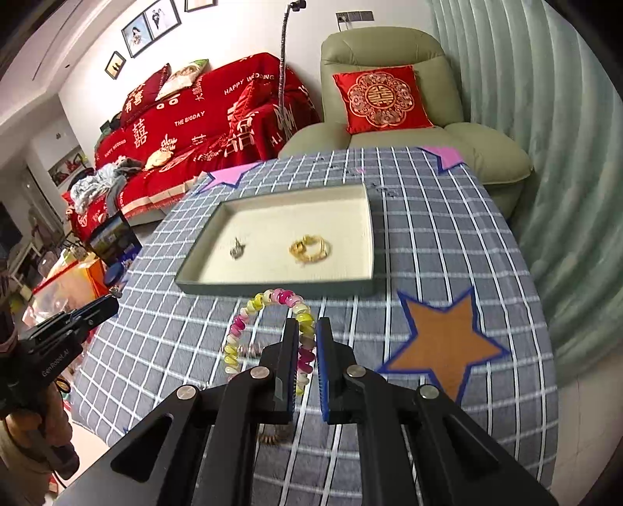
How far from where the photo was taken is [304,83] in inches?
52.73

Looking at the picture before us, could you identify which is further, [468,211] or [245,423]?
[468,211]

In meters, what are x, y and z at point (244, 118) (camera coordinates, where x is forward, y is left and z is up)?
(0.911, 0.272, 0.665)

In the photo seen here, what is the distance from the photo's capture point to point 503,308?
21.9 cm

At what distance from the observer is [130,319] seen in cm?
35.2

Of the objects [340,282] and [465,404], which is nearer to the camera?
[465,404]

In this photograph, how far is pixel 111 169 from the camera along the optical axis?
5.610ft

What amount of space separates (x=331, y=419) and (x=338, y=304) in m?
0.227

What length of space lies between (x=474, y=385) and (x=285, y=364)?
8.82 inches

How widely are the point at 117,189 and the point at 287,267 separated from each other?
1904 millimetres

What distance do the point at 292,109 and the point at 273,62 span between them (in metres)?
0.513

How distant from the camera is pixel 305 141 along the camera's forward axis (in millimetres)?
831

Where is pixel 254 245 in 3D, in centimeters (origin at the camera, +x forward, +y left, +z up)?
(39.1, 8.4, 3.4)

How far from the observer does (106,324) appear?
1.171 ft

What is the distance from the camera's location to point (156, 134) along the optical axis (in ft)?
5.090

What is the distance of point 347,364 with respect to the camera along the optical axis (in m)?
0.081

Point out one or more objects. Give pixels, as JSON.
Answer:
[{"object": "beaded bracelet", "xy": [268, 311]}]

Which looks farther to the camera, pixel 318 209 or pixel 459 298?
pixel 318 209
